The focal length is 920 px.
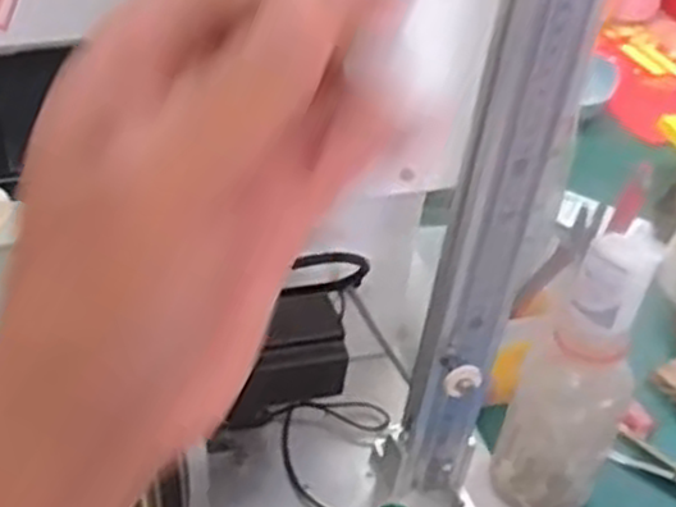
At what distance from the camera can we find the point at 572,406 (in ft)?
1.896

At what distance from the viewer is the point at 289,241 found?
0.254 meters

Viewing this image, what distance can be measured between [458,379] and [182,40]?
0.340 meters

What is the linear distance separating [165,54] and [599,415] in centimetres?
43.5

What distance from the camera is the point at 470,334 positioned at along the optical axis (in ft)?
1.730

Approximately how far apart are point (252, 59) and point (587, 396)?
0.413 m

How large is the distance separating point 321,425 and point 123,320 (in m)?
0.465

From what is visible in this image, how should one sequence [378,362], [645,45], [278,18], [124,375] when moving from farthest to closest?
[645,45] → [378,362] → [278,18] → [124,375]

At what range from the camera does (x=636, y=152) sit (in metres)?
1.049

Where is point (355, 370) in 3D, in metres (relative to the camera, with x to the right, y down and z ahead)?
(0.010, 0.087, 0.684)

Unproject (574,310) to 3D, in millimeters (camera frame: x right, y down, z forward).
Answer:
(132, 34, 558)

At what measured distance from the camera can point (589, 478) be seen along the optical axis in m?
0.611

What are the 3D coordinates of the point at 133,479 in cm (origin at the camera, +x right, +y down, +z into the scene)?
(-5.4, 5.9, 23.2)

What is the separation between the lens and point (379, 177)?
1.814 feet

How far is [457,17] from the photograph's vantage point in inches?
19.97

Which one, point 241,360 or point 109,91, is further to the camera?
point 241,360

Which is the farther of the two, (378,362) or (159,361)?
(378,362)

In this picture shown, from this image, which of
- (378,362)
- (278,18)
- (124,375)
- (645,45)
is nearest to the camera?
(124,375)

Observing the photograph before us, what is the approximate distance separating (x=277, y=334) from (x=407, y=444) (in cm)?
10.8

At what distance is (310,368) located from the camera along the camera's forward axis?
56.6cm

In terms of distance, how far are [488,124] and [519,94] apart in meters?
0.019

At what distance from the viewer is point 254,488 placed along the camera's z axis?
23.42 inches
